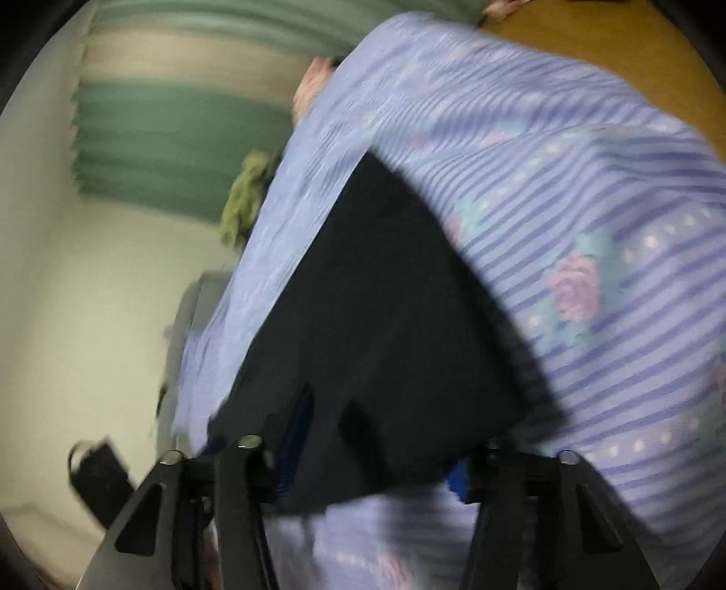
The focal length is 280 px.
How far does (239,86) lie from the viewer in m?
1.232

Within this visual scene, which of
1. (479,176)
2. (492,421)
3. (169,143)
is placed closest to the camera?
(492,421)

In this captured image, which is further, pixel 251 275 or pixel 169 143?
pixel 169 143

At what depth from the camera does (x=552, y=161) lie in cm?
6.5

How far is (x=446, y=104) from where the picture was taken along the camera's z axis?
12.5 centimetres

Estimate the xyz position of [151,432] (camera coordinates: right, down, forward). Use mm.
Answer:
(-1599, 891, 1466)

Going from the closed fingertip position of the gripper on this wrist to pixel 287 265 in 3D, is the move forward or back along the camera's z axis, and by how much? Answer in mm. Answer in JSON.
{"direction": "forward", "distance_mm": 154}

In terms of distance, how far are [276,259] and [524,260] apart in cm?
31.5

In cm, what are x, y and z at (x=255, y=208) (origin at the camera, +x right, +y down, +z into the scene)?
(-49.0, -45.2, 109.4)

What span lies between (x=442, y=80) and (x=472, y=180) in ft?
0.369

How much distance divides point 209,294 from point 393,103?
2.061 metres

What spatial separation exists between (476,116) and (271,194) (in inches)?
34.28

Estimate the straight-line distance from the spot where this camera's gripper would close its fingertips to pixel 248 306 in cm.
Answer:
38.3

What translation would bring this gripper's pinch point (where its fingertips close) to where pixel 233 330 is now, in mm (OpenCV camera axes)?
(-306, 4, 457)

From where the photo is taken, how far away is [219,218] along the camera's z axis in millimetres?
2220

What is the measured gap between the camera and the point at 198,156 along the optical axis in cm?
165.7

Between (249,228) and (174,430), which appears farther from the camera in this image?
(174,430)

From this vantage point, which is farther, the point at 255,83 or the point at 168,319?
the point at 168,319

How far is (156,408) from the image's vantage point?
1.444 meters

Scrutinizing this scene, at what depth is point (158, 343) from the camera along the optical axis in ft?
5.803

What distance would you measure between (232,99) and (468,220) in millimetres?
2070

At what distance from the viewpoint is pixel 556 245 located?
0.062 metres

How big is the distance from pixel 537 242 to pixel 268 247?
0.436 meters

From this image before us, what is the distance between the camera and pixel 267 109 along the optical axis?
4.715 feet

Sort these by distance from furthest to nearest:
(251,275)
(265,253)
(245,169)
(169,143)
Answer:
(169,143)
(245,169)
(251,275)
(265,253)

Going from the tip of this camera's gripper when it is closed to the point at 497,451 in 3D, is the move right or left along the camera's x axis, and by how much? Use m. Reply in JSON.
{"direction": "right", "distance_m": 0.035}

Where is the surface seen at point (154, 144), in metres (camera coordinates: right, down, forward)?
(-1.686, -1.332, 1.428)
